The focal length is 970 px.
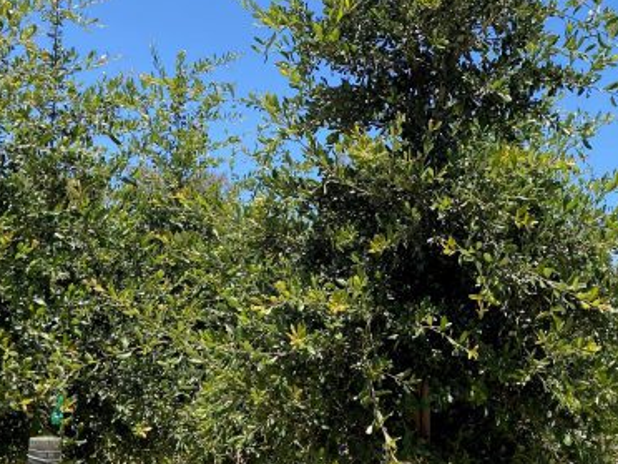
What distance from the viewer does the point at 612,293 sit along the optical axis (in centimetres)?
510

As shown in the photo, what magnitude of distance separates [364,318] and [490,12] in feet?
6.57

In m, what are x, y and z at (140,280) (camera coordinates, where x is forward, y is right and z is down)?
(8.09, -1.36, 0.39)

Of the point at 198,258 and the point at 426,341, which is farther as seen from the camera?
the point at 198,258

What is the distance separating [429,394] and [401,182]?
3.72 feet

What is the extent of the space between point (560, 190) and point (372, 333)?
126cm

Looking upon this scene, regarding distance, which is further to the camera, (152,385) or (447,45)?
(152,385)

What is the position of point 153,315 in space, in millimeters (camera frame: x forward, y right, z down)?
(7797, -1209, 655)

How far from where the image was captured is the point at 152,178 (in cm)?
1024

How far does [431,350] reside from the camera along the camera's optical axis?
16.7 ft

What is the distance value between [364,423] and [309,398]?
0.32 m

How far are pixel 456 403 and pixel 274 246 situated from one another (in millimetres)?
1403

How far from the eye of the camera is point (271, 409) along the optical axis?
17.2ft

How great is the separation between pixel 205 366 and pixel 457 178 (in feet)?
7.47

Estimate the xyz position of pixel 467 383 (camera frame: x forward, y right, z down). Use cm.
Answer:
(504, 83, 79)

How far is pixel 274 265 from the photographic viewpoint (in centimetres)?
558

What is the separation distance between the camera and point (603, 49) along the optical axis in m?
5.60

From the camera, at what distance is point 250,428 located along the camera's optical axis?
541 cm

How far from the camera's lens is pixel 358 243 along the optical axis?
17.8 ft

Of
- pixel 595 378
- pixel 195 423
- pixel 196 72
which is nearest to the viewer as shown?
pixel 595 378

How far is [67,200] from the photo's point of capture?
7.34 m

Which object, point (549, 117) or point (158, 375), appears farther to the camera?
point (158, 375)

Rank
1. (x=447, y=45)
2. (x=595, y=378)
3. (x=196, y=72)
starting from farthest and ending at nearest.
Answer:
(x=196, y=72) > (x=447, y=45) > (x=595, y=378)
